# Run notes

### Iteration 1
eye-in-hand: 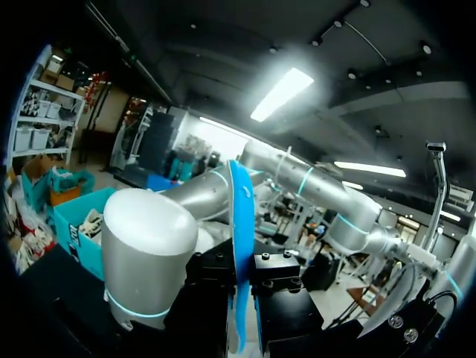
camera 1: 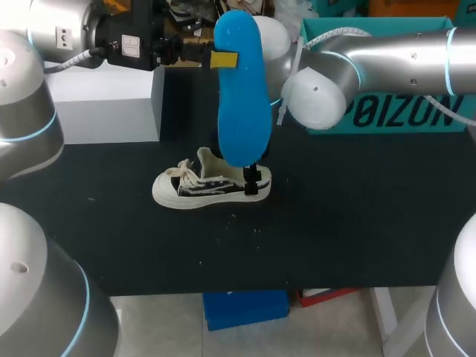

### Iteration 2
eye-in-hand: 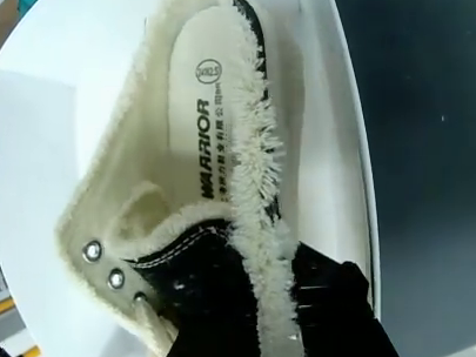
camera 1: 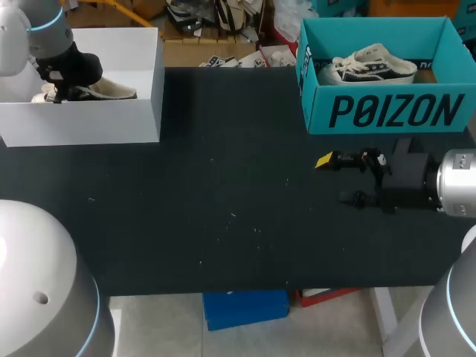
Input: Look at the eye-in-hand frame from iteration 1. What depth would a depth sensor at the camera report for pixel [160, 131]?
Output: Somewhere near 1.71 m.
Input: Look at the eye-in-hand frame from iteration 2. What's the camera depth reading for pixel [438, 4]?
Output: About 0.13 m from the camera.
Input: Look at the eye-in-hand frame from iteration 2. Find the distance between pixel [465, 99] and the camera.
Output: 0.14 m from the camera.
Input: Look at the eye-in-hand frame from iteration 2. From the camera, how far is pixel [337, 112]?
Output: That's 0.17 m.
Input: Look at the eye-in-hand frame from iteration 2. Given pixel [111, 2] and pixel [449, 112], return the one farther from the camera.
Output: The more distant is pixel [111, 2].
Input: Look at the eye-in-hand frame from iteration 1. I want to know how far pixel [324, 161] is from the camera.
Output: That's 4.77 m.
